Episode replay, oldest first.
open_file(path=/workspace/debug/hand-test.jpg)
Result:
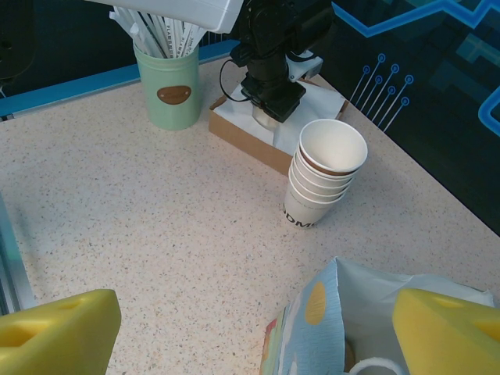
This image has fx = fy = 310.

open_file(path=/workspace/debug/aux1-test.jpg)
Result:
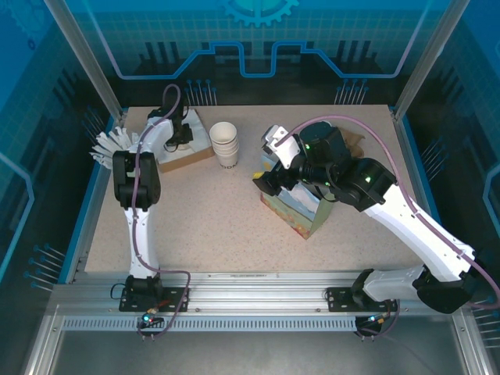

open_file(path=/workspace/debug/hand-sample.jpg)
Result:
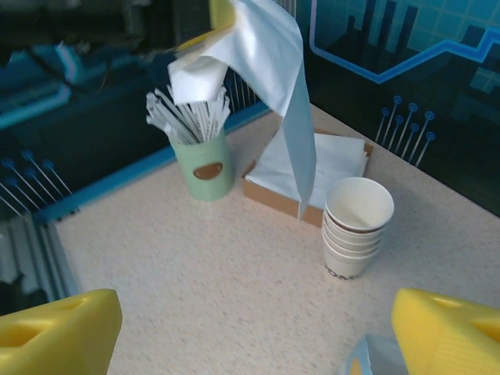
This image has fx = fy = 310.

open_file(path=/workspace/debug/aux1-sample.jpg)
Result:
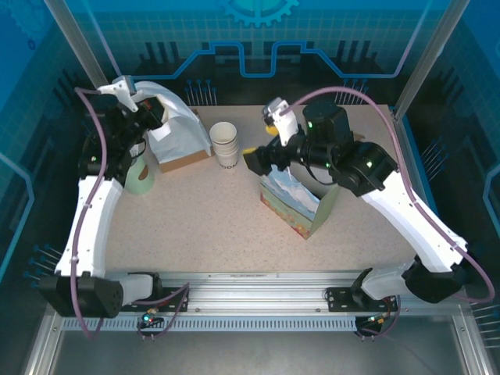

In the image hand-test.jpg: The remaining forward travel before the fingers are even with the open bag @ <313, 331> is 2.9 inches.
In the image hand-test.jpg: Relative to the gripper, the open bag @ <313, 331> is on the right.
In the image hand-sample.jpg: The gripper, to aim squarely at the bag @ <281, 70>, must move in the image up.
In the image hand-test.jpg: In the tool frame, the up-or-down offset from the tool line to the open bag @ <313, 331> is 4.1 inches down.
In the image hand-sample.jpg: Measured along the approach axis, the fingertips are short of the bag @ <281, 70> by 9.6 inches.
